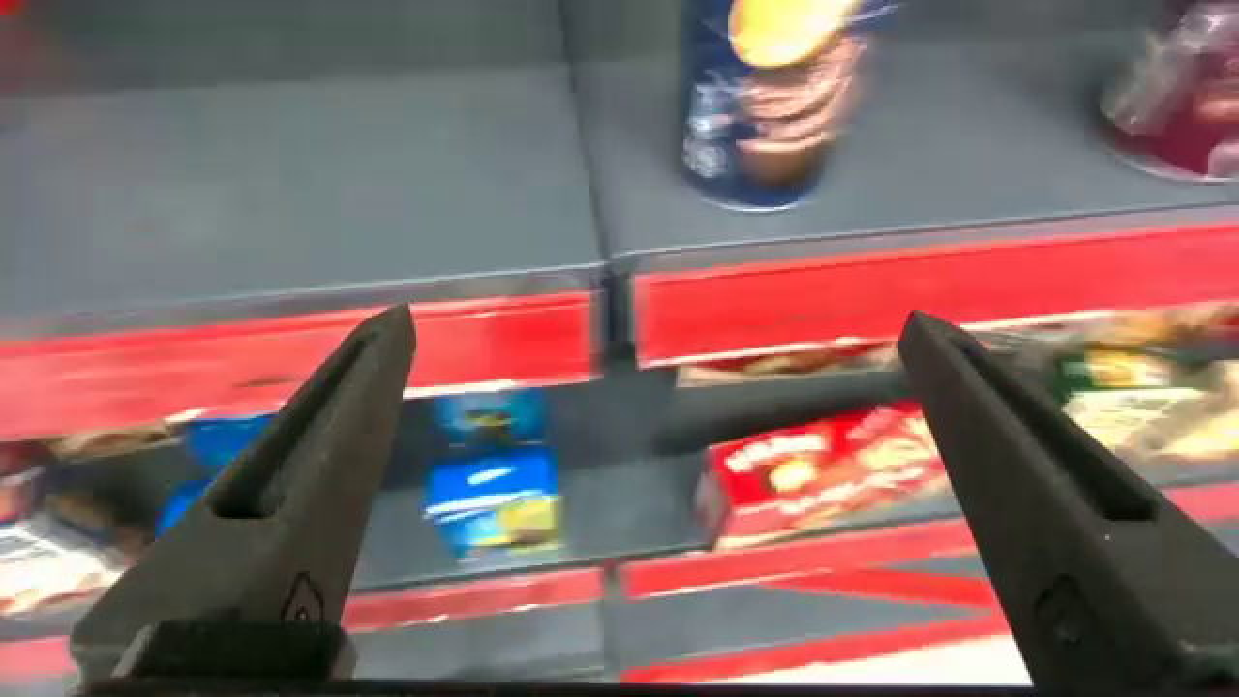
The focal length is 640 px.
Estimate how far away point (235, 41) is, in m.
0.339
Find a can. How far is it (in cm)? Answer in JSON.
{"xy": [777, 51], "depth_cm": 21.5}
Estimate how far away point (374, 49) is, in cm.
33.6
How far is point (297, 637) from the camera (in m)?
0.063
